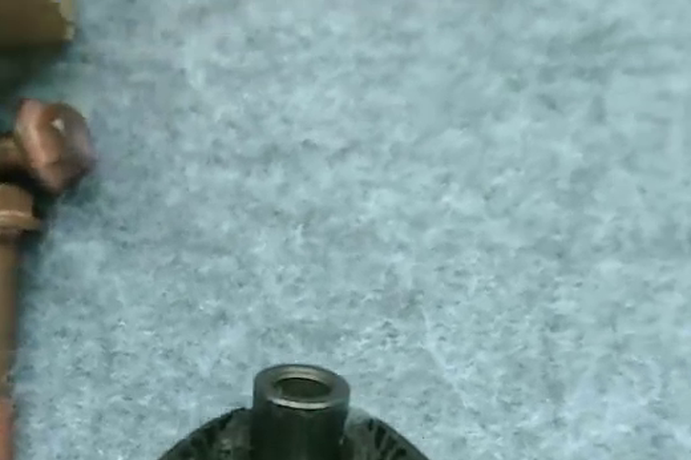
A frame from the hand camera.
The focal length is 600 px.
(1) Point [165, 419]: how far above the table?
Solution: Its height is 0.0 centimetres.
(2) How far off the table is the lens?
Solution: The camera is at 14.0 centimetres.
